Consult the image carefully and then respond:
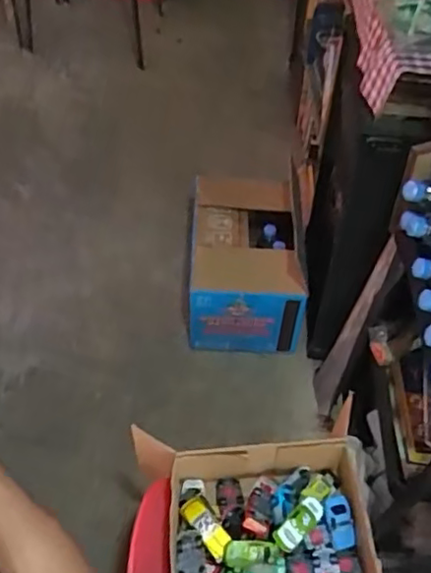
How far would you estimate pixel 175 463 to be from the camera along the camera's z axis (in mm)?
893

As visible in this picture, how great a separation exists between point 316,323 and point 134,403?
49.8 centimetres

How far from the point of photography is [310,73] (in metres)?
1.866

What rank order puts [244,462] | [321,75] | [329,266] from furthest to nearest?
[321,75], [329,266], [244,462]

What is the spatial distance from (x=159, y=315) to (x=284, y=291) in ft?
1.079

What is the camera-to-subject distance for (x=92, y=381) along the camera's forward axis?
152.3 centimetres

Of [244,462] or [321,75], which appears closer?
[244,462]

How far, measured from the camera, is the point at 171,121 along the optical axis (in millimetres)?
2137

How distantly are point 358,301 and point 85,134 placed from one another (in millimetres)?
1160

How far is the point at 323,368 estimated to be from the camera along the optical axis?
1.463m

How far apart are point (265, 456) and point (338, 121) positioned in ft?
2.683

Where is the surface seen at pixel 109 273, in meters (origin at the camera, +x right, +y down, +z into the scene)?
(-0.277, -0.033, 1.660)

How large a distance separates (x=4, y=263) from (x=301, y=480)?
112.5 centimetres

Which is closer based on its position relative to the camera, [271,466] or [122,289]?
[271,466]

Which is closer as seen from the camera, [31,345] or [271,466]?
[271,466]

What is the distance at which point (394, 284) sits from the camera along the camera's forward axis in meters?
1.167

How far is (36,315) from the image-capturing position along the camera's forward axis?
163.2cm

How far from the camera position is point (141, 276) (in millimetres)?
1636

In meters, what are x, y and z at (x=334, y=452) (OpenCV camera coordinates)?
(0.178, 0.248, 0.908)

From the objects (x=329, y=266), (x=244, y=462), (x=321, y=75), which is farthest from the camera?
(x=321, y=75)

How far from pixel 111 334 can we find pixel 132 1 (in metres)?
1.476

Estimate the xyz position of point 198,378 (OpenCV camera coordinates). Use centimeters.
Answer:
(-3.7, 21.7, 144.6)

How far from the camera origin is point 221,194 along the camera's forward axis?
65.28 inches
